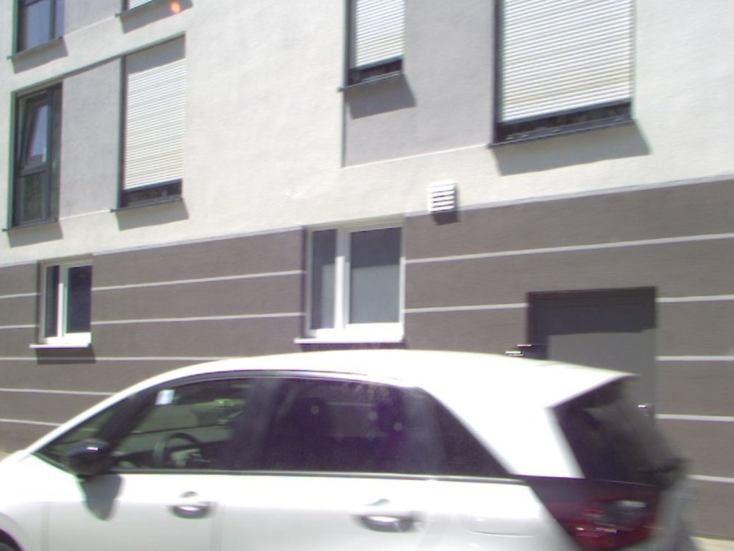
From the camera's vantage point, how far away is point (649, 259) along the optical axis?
21.6 feet

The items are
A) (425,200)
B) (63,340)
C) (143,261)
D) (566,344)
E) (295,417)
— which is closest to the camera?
(295,417)

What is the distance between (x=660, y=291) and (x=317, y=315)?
3.92 m

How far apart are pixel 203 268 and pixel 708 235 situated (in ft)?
19.8

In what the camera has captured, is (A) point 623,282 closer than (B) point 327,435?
No

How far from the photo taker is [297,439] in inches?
119

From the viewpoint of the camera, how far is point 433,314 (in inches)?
300

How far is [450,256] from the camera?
299 inches

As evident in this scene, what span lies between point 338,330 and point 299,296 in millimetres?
655

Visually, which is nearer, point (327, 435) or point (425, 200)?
point (327, 435)

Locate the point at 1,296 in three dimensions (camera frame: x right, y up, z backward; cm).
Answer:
(-620, -35, -1189)

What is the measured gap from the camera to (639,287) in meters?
6.58

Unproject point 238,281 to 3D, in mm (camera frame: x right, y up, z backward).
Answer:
(-1657, -83, -9119)

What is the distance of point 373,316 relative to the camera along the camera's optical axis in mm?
8208

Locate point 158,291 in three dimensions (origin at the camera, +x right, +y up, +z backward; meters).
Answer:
(-2.94, -0.22, -9.90)

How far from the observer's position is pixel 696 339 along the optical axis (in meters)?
6.27

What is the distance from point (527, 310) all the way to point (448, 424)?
4811 millimetres

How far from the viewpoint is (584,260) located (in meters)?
6.87

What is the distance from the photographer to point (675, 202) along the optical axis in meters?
6.51

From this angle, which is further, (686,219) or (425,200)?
(425,200)

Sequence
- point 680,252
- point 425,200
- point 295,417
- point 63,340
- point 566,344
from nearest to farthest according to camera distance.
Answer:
point 295,417 < point 680,252 < point 566,344 < point 425,200 < point 63,340

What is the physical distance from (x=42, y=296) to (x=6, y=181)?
86.0 inches

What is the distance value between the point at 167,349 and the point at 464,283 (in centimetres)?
445
